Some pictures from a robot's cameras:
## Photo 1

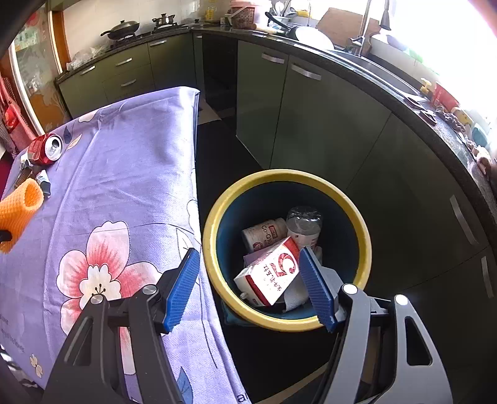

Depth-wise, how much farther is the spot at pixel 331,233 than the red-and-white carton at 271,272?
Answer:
6.6 centimeters
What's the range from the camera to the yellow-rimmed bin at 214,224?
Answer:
23.8 centimeters
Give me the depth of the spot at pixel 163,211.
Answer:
19.5 centimeters
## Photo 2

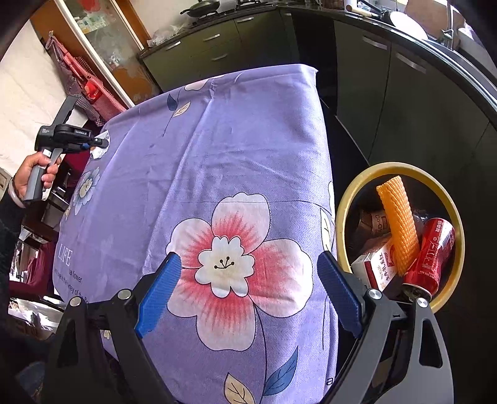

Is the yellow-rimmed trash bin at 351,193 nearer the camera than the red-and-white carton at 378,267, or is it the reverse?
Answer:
the red-and-white carton
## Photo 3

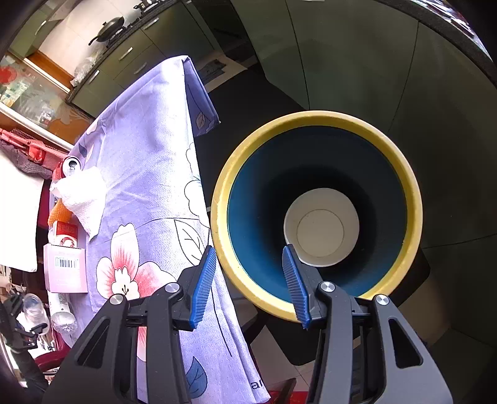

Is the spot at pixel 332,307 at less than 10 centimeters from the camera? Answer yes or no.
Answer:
yes
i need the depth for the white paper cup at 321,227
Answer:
30.3 centimeters
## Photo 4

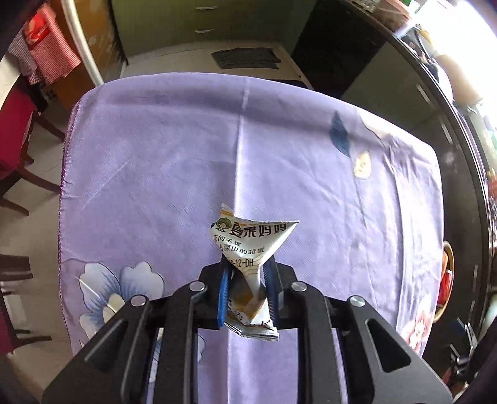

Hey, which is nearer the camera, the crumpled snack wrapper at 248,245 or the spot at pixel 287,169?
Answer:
the crumpled snack wrapper at 248,245
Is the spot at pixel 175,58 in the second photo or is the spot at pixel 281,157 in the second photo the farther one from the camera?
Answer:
the spot at pixel 175,58 in the second photo
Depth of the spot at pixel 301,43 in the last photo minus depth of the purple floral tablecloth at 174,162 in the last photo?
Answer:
81.8 centimeters
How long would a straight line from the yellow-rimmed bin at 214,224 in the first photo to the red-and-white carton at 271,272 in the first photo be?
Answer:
9.5 centimeters
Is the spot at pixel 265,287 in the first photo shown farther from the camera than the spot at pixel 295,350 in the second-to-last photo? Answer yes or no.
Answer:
no
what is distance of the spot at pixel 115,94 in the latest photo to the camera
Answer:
16.4 centimeters
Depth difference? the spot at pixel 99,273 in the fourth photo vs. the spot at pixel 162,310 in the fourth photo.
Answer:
7.4 centimeters
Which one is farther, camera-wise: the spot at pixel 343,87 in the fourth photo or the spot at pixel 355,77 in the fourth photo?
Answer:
the spot at pixel 343,87 in the fourth photo
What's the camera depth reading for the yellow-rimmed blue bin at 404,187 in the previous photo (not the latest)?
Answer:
15.2 centimeters
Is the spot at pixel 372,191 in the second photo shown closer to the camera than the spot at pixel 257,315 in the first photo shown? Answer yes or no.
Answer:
no
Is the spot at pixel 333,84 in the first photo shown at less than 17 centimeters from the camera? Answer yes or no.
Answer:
no
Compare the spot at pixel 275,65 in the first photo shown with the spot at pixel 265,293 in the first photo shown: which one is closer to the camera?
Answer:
the spot at pixel 265,293 in the first photo shown
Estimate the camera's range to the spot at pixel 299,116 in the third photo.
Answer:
20.4 centimeters
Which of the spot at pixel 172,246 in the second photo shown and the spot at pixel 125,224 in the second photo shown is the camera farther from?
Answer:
the spot at pixel 125,224 in the second photo shown
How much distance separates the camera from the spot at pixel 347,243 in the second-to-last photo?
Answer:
27.7 centimeters
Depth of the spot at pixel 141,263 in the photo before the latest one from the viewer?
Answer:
17.7 centimeters
